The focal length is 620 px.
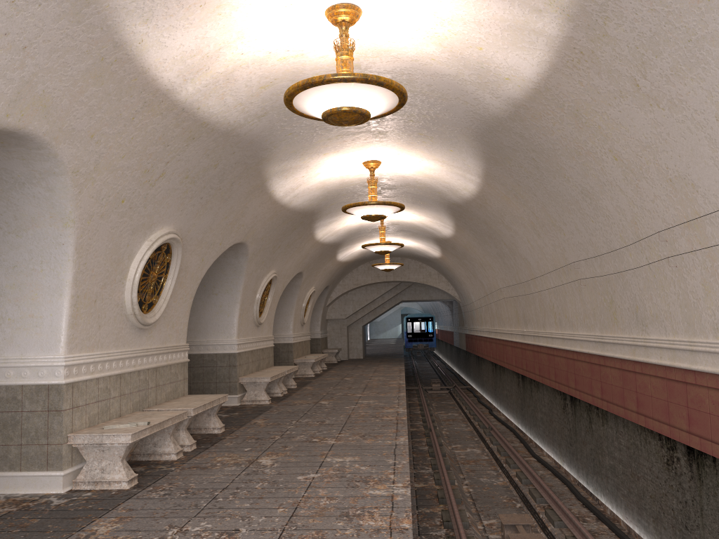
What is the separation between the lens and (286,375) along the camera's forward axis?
44.4 ft

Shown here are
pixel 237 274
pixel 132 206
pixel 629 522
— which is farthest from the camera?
pixel 237 274

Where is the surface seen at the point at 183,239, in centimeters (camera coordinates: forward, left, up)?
(796, 225, 38)

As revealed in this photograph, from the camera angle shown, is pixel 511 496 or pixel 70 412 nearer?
pixel 70 412

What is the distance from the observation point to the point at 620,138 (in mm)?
5221

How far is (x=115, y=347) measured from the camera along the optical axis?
6759 mm

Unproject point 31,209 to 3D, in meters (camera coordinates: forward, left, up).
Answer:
(5.38, 2.83, 0.52)

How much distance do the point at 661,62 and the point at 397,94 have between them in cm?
187

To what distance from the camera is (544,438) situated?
11622mm

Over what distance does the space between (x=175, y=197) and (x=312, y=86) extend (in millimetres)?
3001

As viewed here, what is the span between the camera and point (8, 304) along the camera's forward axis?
19.0 feet

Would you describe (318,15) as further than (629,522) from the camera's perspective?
No

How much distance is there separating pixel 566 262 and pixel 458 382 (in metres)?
17.6

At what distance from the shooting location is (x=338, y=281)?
23.9 meters

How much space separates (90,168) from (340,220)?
9.12 m

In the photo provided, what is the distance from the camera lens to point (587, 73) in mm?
4829

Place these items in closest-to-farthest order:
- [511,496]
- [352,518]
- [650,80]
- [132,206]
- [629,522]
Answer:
[650,80] < [352,518] < [132,206] < [629,522] < [511,496]

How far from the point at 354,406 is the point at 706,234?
7.30 meters

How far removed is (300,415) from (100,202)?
5.48 metres

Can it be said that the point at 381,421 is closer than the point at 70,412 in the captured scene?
No

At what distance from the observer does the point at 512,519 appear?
7061 mm

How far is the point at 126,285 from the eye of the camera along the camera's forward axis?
22.5 feet

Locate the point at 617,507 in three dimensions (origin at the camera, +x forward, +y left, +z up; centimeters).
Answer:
(769, -319, -294)
